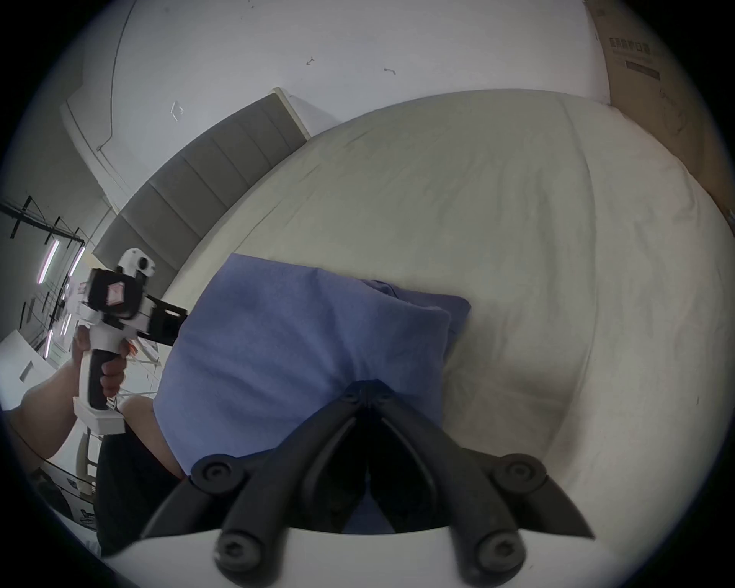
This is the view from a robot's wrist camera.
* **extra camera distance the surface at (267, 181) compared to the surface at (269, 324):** 46.8 cm
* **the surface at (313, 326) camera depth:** 14.1 cm
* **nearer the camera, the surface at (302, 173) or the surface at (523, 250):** the surface at (523, 250)
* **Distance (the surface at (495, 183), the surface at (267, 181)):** 71.3 cm
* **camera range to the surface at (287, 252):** 23.9 cm
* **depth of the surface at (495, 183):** 16.2 cm
